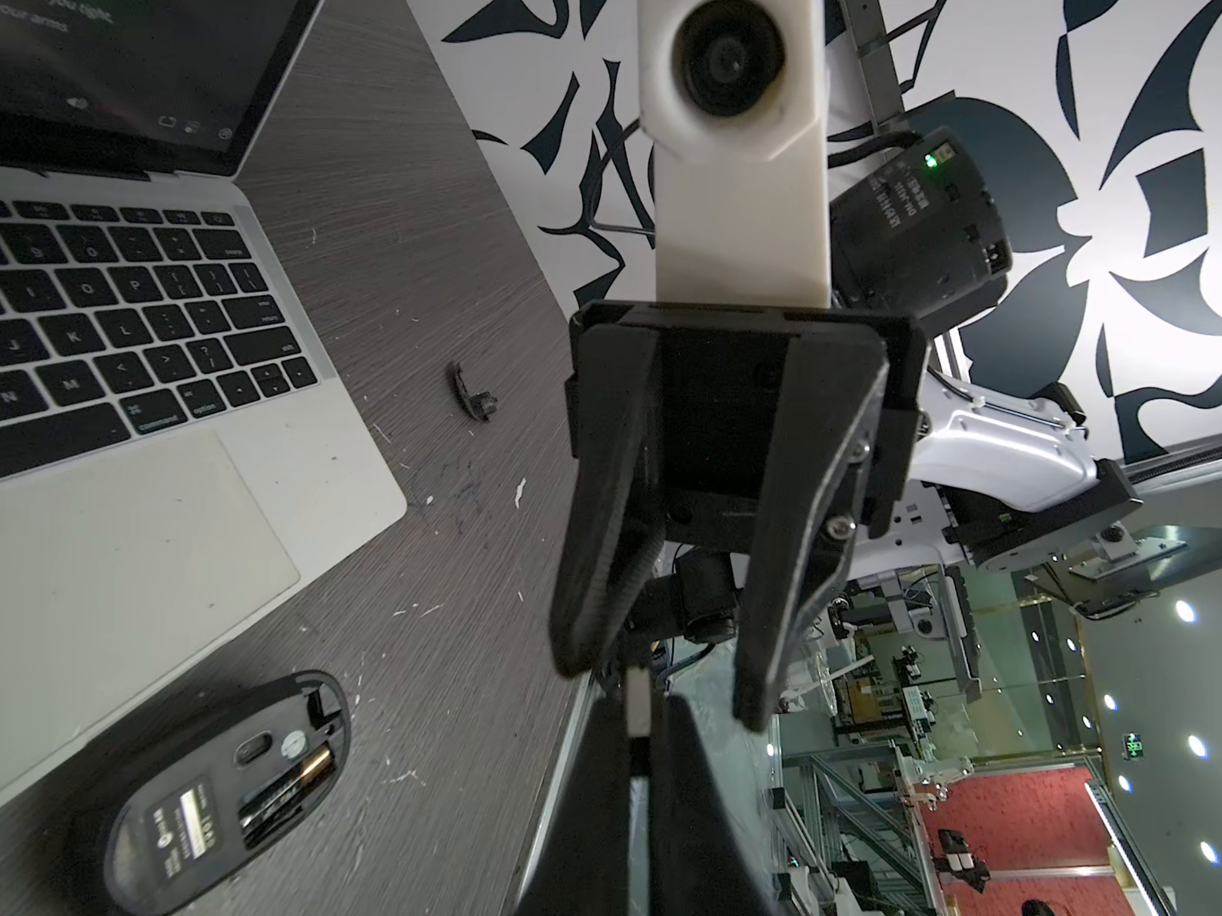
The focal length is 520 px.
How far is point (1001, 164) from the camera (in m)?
0.595
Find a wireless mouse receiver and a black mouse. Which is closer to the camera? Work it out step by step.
Wireless mouse receiver: at (637, 699), depth: about 9.0 cm
Black mouse: at (229, 784), depth: about 20.1 cm
Depths: 9.0 < 20.1
Closer to the camera: wireless mouse receiver
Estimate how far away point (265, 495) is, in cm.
26.8
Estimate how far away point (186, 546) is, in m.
0.231
